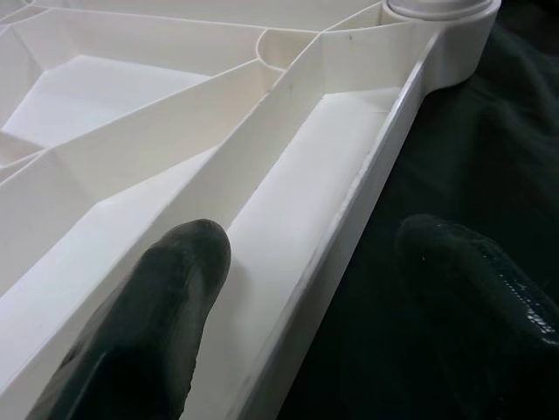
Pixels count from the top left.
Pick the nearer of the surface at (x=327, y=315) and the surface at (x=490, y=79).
surface at (x=327, y=315)

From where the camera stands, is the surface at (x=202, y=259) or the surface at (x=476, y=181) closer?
surface at (x=202, y=259)

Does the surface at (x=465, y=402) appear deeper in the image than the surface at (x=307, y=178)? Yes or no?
no

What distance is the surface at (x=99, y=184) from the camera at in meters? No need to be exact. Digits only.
0.16

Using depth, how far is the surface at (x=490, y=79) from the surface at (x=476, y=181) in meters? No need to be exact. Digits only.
0.09

